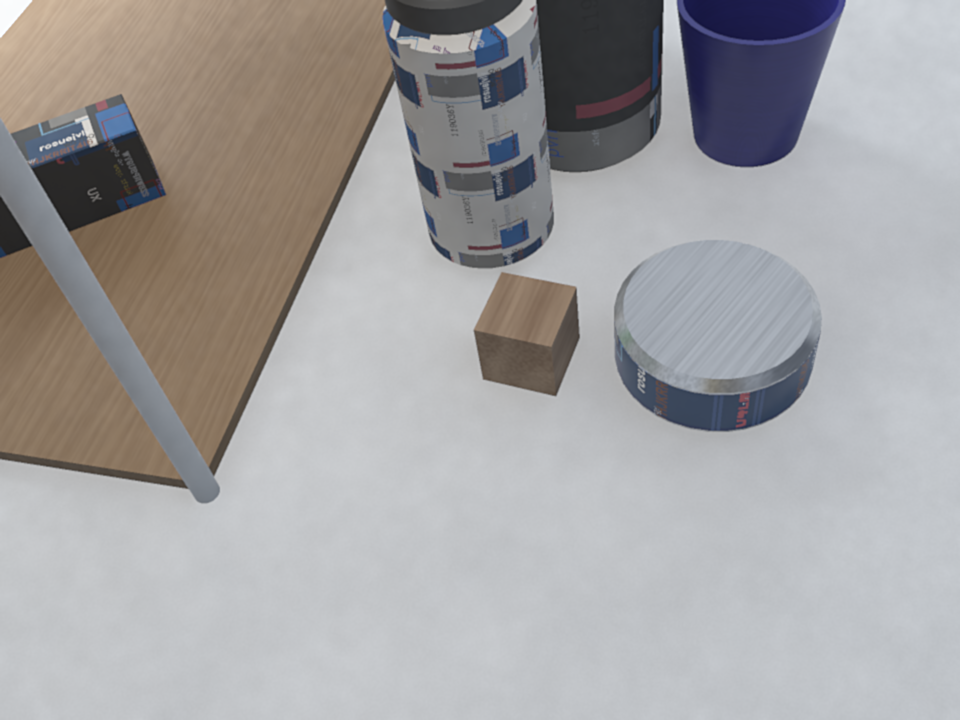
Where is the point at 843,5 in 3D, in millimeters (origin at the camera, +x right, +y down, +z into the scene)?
(166, -162, 470)

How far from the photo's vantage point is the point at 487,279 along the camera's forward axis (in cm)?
50.2

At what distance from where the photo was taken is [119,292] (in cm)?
51.5

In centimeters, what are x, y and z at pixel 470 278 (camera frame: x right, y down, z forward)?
(-0.5, -4.0, 50.3)

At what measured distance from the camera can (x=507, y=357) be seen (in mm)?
443

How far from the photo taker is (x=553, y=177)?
542 mm

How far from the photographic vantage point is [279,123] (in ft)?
1.92

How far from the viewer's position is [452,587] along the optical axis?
401mm

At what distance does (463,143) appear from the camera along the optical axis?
438 millimetres

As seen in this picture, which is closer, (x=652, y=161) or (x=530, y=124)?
(x=530, y=124)

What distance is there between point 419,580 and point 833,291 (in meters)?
0.23

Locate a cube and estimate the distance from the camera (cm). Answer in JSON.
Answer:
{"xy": [528, 333], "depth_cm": 43.2}

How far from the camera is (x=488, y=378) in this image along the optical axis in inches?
18.15

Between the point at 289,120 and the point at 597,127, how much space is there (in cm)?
18.4

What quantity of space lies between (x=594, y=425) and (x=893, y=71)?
0.931ft

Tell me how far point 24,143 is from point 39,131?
1.0 cm

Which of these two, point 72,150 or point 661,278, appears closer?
point 661,278
